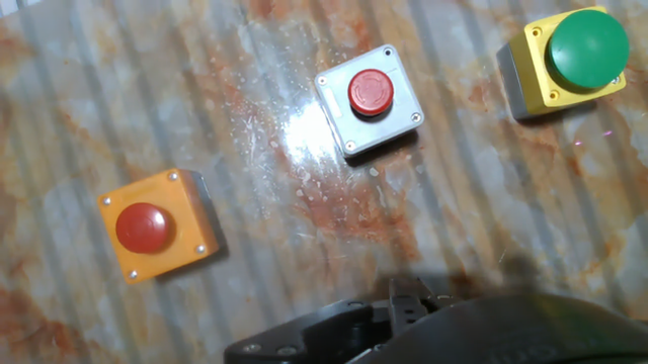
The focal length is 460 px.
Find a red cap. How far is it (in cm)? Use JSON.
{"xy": [370, 86], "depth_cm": 34.5}
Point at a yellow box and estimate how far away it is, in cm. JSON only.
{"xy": [167, 190], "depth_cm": 37.9}
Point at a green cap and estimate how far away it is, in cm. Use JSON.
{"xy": [588, 50], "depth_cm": 35.2}
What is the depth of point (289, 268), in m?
0.440
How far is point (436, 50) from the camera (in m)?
0.442
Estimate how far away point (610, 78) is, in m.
0.353
